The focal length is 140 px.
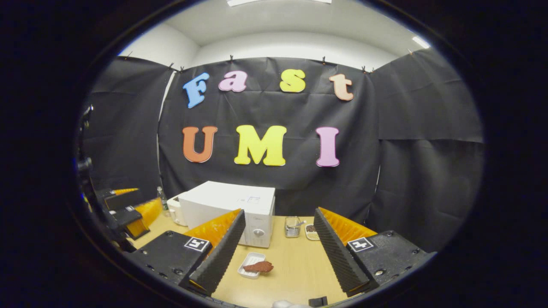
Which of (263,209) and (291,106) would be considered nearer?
(263,209)

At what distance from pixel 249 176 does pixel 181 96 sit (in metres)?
1.028

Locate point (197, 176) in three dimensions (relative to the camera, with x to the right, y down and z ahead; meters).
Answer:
(-0.633, 0.177, 0.959)

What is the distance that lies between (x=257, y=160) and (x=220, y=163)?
0.944 feet

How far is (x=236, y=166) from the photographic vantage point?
96.3cm

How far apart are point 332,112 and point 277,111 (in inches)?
16.18

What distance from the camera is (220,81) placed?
35.28 inches

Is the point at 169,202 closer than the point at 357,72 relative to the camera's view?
Yes

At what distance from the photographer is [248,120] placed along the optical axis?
0.948m

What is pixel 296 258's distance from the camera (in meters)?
0.433

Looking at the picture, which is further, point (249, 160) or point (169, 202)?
point (249, 160)

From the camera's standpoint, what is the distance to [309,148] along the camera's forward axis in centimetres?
92.0

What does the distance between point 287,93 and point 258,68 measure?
359mm

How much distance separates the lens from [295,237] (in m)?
0.598

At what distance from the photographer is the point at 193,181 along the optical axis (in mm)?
959

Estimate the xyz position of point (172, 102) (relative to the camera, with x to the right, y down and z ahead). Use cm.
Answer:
(-96.1, -58.5, 88.5)

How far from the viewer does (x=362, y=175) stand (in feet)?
2.850

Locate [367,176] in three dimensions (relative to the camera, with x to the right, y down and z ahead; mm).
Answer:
(689, 163, 861)

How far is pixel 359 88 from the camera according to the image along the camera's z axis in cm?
83.7

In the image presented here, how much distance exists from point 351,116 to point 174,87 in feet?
5.231

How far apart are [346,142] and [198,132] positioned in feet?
3.685
